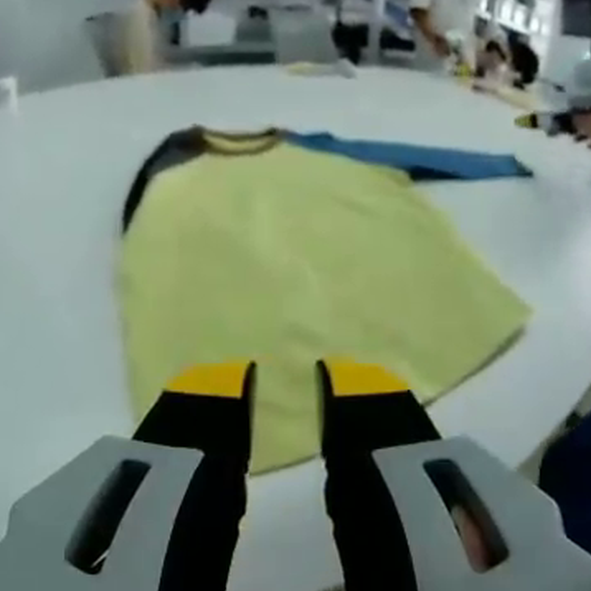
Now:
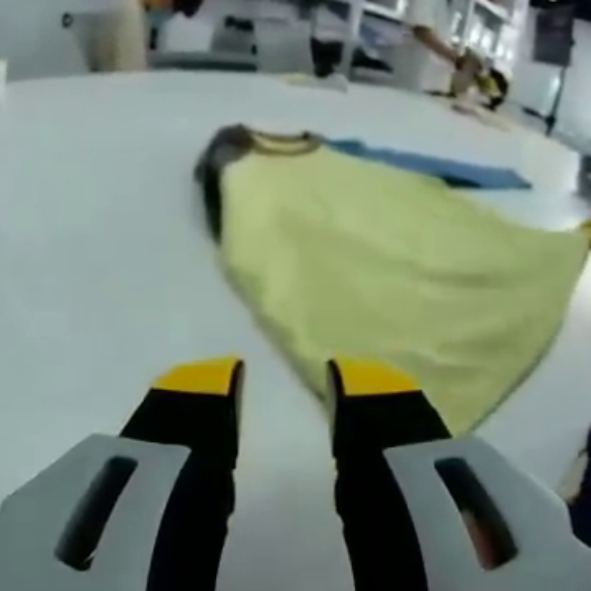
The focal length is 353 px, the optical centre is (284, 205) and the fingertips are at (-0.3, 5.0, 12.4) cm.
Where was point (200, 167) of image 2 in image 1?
[144, 175]
